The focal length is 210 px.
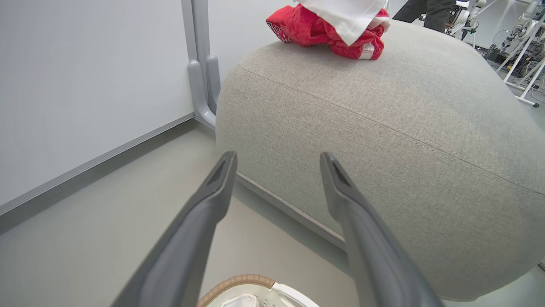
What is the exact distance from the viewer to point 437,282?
1.022 ft

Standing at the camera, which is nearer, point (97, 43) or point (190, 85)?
point (97, 43)

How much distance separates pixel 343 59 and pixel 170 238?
39.5 centimetres

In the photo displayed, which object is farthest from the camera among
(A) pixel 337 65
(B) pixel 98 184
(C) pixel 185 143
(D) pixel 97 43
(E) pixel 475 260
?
(C) pixel 185 143

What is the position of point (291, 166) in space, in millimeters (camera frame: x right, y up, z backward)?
(32, -8, -365)

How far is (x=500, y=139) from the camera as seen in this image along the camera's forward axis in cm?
24.9

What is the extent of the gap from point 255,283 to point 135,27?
578 millimetres

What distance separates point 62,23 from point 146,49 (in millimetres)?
163

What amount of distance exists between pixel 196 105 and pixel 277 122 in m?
0.43

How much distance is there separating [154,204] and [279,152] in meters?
0.38

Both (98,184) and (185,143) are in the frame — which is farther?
(185,143)

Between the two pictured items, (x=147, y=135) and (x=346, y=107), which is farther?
(x=147, y=135)

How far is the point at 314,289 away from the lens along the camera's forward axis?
436mm

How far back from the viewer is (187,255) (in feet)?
0.20

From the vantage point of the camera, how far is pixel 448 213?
0.26 meters

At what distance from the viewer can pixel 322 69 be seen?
34.1 centimetres

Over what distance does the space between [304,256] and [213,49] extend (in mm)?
660

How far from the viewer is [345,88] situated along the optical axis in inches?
12.39

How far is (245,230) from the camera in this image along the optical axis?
51.3cm

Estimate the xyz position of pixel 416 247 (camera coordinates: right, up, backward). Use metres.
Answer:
(0.213, -0.128, -0.297)

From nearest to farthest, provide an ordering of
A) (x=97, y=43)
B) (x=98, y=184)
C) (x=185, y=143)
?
(x=97, y=43)
(x=98, y=184)
(x=185, y=143)

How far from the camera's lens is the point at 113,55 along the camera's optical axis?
1.429 ft

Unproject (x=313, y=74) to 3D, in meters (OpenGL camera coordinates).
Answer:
(0.066, 0.142, -0.335)
